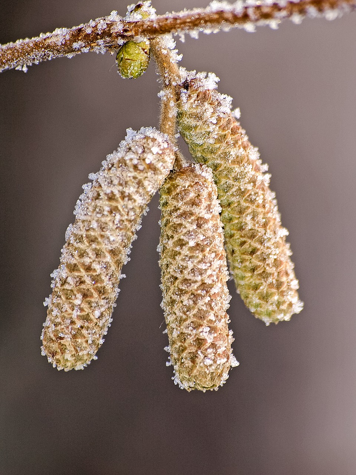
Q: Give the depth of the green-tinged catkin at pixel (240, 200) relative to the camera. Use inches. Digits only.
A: 1.9
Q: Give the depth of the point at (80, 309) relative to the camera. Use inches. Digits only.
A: 1.8
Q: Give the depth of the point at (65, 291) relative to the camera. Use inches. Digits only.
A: 1.8
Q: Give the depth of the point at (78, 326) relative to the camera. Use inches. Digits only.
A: 1.8
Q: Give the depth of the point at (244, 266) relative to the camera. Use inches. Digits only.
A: 2.0
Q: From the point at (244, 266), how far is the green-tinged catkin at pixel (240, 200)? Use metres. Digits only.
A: 0.006
